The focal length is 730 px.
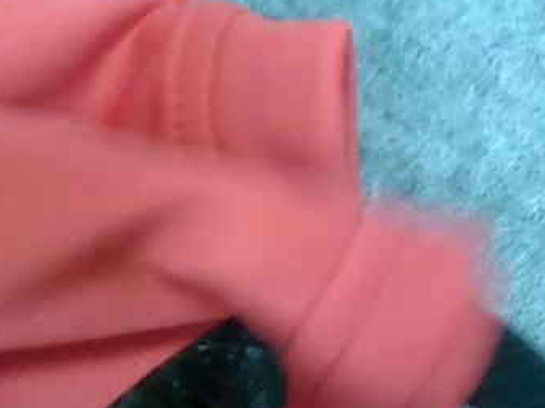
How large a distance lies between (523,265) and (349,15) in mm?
67

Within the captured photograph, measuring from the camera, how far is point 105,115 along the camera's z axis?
134mm

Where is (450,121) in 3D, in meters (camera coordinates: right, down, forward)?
(0.037, -0.017, 0.149)

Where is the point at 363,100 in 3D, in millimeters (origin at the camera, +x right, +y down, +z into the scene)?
(18, -21, 146)

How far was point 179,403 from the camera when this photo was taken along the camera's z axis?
0.347ft

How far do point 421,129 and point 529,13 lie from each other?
0.032 meters

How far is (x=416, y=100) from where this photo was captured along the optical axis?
0.147m

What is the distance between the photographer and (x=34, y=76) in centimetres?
13.0

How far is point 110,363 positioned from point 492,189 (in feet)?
0.280

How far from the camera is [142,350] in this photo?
0.142 meters

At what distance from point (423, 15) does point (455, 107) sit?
0.064 ft

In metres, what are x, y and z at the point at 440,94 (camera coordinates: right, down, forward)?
(0.034, -0.022, 0.147)

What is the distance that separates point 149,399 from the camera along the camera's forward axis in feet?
0.347

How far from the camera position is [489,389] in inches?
4.16

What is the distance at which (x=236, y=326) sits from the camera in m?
0.126

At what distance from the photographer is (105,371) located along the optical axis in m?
0.143
